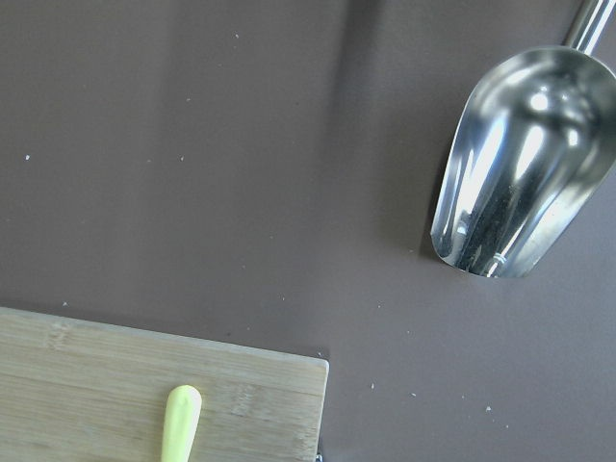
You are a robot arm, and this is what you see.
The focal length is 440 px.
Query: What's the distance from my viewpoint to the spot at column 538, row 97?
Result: 279mm.
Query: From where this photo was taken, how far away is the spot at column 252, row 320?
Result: 316mm.
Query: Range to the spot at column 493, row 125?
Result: 282mm.
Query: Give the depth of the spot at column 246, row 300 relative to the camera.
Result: 316mm.
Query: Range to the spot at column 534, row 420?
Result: 306mm.
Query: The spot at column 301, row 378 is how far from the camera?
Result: 298mm.
